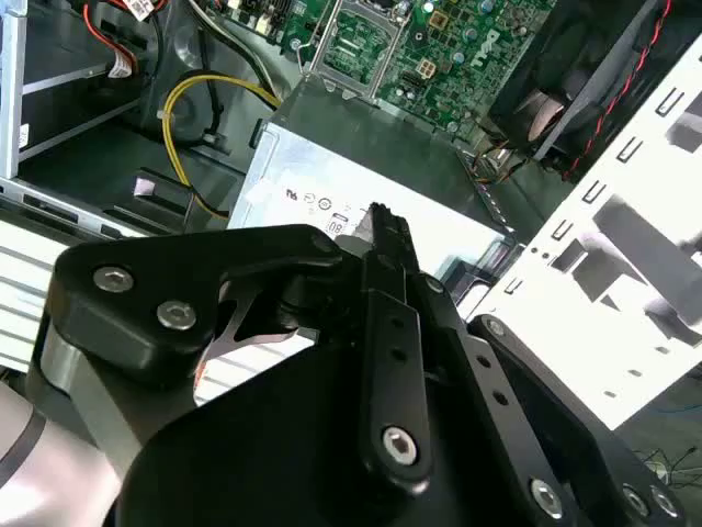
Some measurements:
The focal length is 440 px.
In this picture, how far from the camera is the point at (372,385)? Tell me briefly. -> I'd estimate 0.072m.
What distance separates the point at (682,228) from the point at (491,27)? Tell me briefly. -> Close to 0.256m.
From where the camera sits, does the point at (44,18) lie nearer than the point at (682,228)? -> yes
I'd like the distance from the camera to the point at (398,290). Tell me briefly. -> It's 0.110m away.
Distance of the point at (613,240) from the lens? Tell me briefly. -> Close to 0.371m.
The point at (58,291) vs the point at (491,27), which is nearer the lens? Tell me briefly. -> The nearer one is the point at (58,291).
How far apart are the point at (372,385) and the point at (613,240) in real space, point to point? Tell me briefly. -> approx 0.376m
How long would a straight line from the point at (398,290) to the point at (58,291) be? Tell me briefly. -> 0.072m or so.
